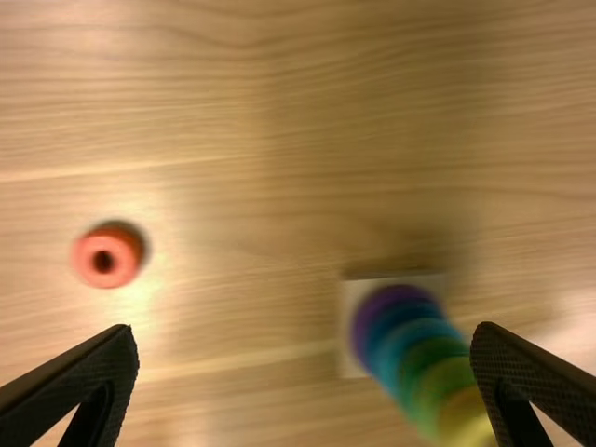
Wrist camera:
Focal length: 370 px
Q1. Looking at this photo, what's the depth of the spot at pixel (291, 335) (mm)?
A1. 297

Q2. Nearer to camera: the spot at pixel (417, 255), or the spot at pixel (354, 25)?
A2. spot at pixel (354, 25)

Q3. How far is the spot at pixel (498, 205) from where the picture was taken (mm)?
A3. 303

